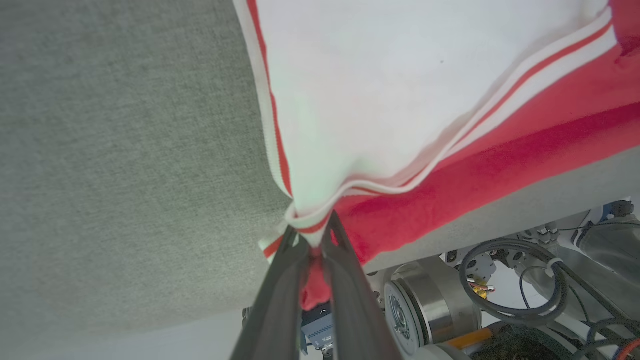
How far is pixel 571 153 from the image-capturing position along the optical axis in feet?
0.45

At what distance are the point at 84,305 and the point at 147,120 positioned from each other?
0.466 feet

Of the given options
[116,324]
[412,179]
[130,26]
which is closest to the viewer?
[130,26]

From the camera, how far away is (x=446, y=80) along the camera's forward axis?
0.352 ft

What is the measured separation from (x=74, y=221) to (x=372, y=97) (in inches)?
6.44

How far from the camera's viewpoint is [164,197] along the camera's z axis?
12.6 cm

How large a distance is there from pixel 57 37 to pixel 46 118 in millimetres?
35

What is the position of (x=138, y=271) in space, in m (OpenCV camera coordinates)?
(-0.110, 0.060, 0.146)

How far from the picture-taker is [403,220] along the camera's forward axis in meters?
0.13

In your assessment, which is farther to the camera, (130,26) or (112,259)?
(112,259)

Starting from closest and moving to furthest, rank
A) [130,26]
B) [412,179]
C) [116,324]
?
[130,26] < [412,179] < [116,324]

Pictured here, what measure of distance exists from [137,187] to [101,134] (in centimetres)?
2.9

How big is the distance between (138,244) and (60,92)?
0.08 m

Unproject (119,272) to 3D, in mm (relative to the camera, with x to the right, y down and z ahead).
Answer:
(-121, 60, 144)

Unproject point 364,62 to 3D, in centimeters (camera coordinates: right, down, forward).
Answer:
(1.9, -4.6, 10.2)

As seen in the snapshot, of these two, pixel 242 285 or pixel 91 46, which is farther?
pixel 242 285

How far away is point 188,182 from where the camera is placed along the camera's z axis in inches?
4.86

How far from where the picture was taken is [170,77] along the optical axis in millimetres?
101

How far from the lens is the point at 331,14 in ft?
0.31

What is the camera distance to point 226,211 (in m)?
0.14

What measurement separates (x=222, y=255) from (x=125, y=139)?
83 millimetres

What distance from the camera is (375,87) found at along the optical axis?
10.6cm
